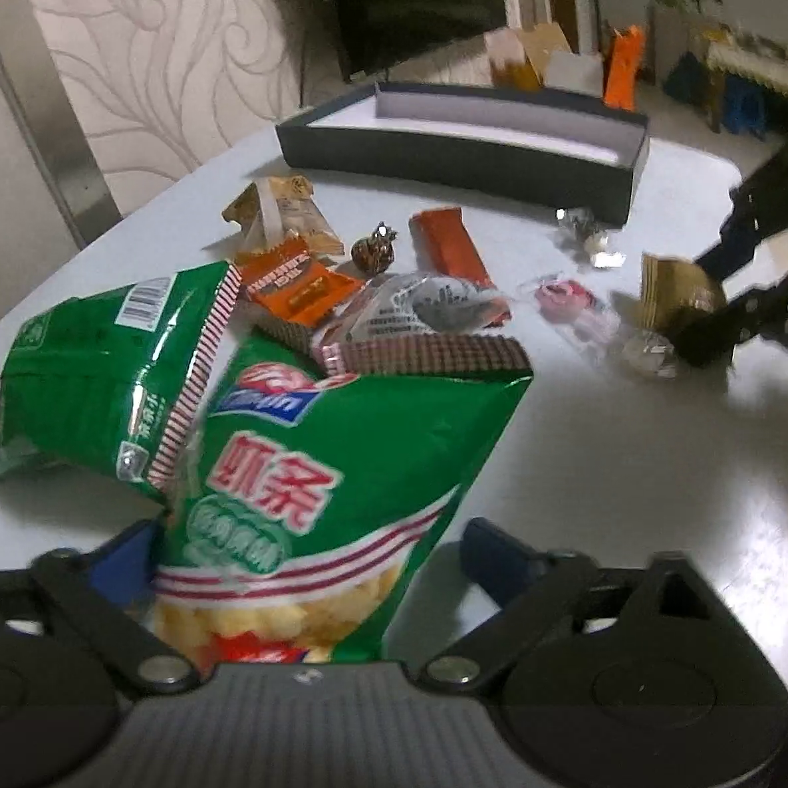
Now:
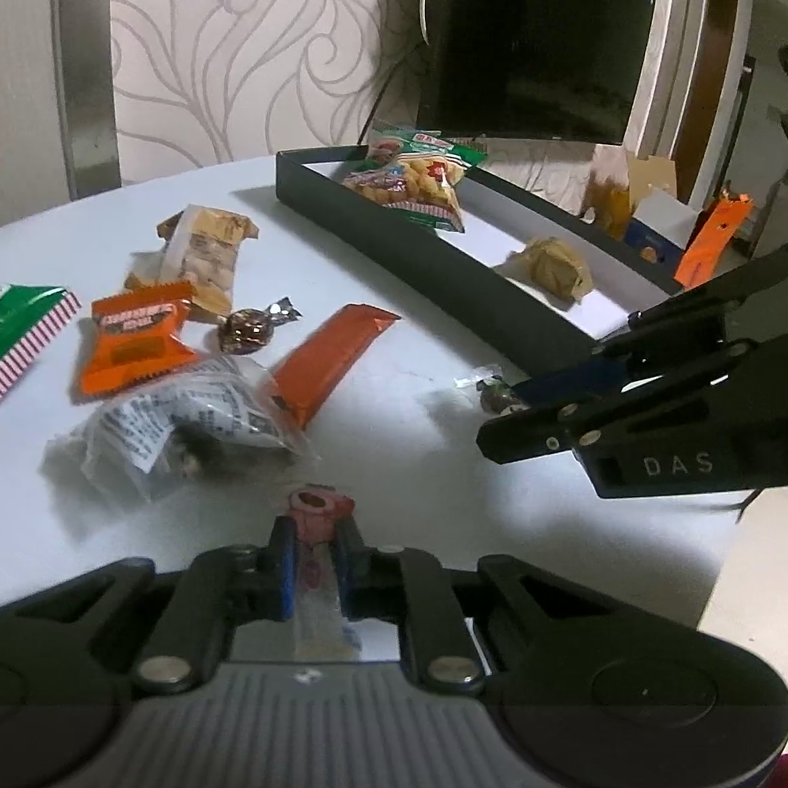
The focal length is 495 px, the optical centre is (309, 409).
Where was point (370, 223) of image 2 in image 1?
[399, 148]
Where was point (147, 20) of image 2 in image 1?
[79, 61]
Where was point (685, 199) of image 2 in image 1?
[578, 50]
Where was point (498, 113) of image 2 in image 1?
[402, 38]
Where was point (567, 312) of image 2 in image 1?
hidden
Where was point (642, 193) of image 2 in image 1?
[542, 61]
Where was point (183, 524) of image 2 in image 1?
hidden
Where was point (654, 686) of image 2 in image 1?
on the gripper
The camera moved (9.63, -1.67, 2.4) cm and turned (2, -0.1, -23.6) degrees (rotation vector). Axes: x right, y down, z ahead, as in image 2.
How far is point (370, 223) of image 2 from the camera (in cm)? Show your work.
Same point in image 1: (399, 148)
Lens distortion: too large to triangulate
Depth by eye: about 30.6 cm
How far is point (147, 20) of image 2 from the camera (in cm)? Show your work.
Same point in image 1: (79, 61)
Lens distortion: too large to triangulate
Depth by eye: about 39.8 cm
